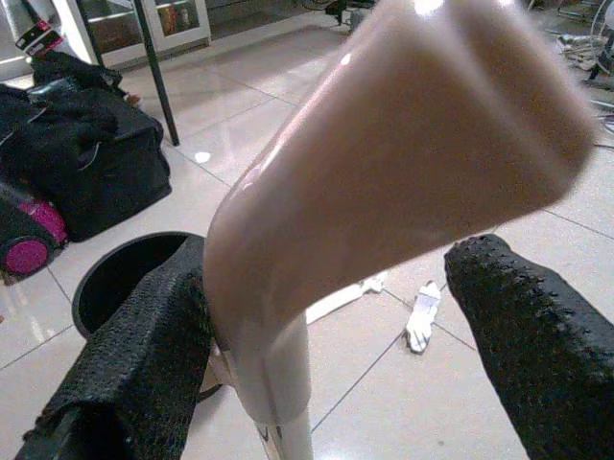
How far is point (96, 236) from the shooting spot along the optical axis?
106.1cm

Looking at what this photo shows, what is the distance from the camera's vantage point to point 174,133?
1.350 metres

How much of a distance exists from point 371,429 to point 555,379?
0.716 metres

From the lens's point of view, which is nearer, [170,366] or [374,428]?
[170,366]

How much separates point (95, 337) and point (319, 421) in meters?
0.724

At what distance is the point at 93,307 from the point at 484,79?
71.2 centimetres

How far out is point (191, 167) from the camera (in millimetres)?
1279

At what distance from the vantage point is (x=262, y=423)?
4.79 inches

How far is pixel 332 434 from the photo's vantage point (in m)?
0.687

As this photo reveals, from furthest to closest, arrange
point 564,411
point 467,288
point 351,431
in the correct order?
1. point 351,431
2. point 467,288
3. point 564,411

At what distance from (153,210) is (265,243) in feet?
3.794

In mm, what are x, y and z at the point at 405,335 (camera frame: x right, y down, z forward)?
(205, 231, 819)

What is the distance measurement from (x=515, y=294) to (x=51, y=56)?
1.573 m

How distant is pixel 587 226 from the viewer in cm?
102.1

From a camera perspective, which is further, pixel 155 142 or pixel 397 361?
pixel 155 142

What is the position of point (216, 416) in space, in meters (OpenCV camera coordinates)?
(-0.167, 0.350, 0.714)

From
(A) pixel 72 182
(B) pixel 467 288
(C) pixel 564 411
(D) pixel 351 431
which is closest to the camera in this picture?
(C) pixel 564 411

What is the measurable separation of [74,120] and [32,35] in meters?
0.558

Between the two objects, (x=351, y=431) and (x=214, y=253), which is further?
(x=351, y=431)

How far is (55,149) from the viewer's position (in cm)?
88.2

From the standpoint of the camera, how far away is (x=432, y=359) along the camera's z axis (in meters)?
0.777

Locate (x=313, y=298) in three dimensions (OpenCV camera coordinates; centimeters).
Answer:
(0.1, 1.3, 6.8)

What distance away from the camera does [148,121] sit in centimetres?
106.3
